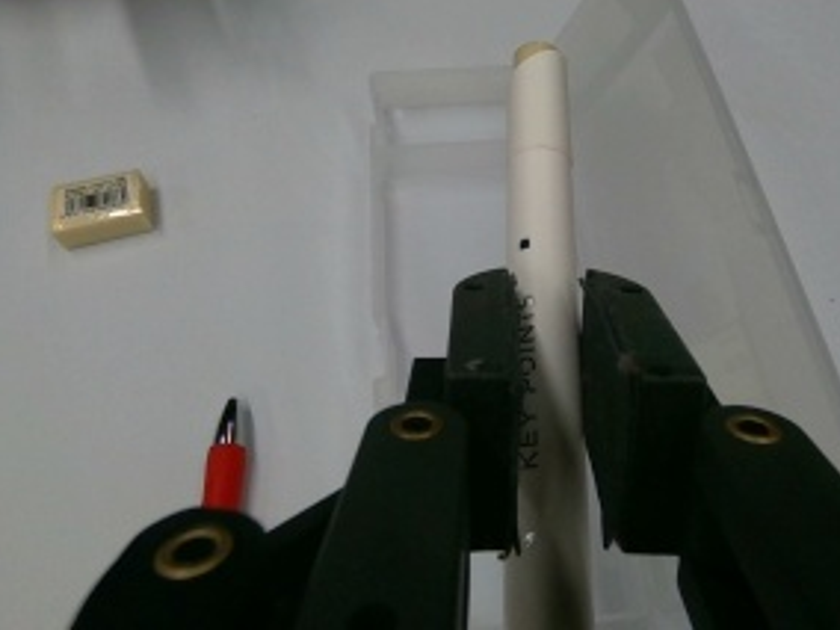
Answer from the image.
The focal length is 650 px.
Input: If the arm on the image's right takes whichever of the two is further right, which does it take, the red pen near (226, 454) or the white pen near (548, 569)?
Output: The white pen.
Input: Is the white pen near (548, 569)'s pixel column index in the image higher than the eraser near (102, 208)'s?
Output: Yes.
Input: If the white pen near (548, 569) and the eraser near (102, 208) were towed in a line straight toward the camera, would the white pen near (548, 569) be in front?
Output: Yes.
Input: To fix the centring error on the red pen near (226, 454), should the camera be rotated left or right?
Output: Left.
